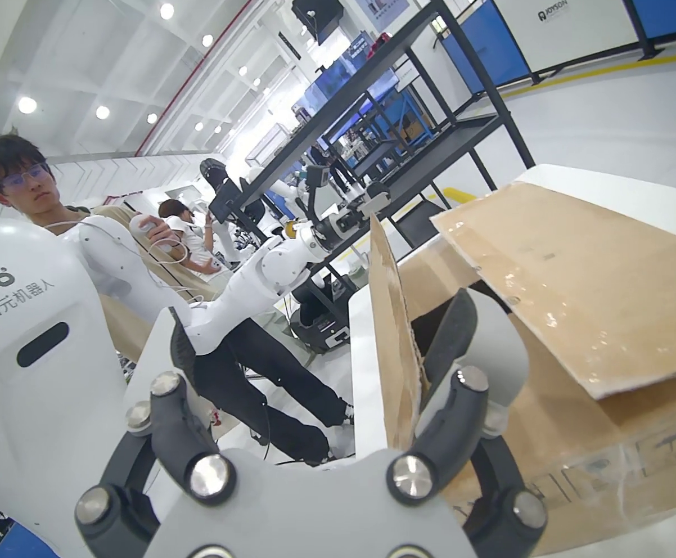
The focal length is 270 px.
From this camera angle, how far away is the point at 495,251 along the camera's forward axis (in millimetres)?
268

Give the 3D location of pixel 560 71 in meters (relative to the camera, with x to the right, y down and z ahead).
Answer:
(2.187, -2.029, 2.542)

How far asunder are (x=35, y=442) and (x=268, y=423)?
0.848m

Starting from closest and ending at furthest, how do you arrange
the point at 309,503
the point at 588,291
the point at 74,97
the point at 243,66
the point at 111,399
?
the point at 309,503 → the point at 588,291 → the point at 111,399 → the point at 74,97 → the point at 243,66

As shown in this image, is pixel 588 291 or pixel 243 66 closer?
pixel 588 291

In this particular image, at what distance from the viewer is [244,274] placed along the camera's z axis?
0.565m

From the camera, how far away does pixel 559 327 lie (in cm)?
18.0

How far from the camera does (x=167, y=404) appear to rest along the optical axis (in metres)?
0.070

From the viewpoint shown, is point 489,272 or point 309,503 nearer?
point 309,503

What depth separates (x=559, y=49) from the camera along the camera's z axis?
236.5 centimetres

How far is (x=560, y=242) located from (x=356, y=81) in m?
0.716

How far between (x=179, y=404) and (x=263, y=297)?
0.515 metres

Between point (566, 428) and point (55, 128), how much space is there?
19.087 ft

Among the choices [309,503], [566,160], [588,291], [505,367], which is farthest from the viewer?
[566,160]

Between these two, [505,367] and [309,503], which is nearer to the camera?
[309,503]

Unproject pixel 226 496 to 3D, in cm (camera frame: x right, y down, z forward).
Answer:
(-2.2, 4.3, 5.2)

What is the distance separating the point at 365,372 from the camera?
1.697 feet

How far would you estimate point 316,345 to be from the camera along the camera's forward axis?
1.716m

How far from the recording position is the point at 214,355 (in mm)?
901

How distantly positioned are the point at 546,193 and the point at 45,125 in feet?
18.474

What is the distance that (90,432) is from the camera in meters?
0.317

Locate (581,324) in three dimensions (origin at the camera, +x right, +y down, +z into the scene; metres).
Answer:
(0.156, 0.030, 0.174)

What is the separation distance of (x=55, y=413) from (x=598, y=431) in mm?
491
